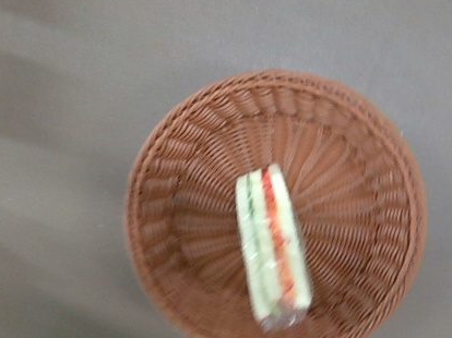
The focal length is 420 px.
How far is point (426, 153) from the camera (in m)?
0.443
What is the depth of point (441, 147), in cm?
44.1
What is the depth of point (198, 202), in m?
0.449
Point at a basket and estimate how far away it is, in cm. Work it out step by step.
Position in the image: (181, 140)
Edge pixels: (125, 217), (425, 217)
Size in pixels = 425 - 125 = 300 px
True size ≈ 28.8 cm
Distance from the camera = focal length * true size / size in pixels = 420 * 28.8 / 300 = 40.3 cm
